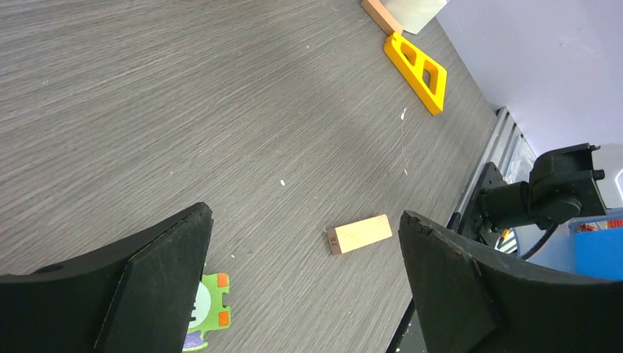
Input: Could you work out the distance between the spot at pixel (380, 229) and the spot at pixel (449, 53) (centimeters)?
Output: around 43.5 cm
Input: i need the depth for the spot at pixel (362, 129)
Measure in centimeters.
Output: around 38.1 cm
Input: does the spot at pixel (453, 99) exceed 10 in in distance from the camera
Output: yes
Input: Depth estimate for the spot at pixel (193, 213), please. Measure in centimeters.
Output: around 12.9 cm
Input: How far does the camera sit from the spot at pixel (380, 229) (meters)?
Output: around 0.328 m
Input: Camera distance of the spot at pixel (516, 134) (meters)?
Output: around 0.671 m
